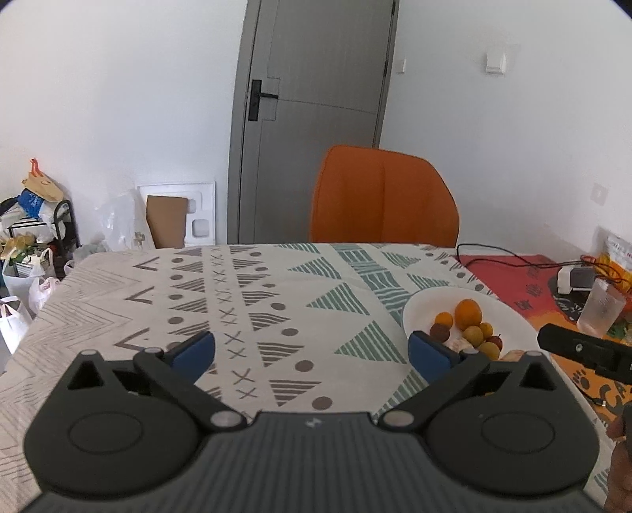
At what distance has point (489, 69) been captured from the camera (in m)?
0.787

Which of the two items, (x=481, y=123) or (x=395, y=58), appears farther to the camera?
(x=395, y=58)

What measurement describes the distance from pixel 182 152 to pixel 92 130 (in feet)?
1.892

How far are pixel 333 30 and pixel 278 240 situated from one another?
4.302ft

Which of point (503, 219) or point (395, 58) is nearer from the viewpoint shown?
point (503, 219)

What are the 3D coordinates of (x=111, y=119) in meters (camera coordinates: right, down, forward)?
(-1.077, -0.770, 1.153)

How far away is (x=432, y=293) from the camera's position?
359 mm

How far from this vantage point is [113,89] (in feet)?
3.518

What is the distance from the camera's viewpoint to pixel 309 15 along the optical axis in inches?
46.08

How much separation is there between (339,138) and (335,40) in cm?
60.2

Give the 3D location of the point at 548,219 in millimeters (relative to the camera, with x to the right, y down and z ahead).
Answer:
(737, -141, 701)

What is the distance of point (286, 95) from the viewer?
1.389 meters

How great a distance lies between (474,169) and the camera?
1.000 meters

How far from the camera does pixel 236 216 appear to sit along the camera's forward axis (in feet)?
5.381

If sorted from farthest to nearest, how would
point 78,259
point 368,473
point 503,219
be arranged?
point 78,259
point 503,219
point 368,473

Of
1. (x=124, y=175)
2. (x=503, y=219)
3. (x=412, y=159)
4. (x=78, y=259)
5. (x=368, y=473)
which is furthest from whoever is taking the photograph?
(x=124, y=175)

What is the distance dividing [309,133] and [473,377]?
64.74 inches

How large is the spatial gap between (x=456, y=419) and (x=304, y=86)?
1.668m

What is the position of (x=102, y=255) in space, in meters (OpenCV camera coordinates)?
(-0.355, -0.014, 0.400)

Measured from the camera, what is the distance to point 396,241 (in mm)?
834

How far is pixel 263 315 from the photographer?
0.332 metres

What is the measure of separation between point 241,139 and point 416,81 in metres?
0.979

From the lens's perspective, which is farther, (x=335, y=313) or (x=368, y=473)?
(x=335, y=313)
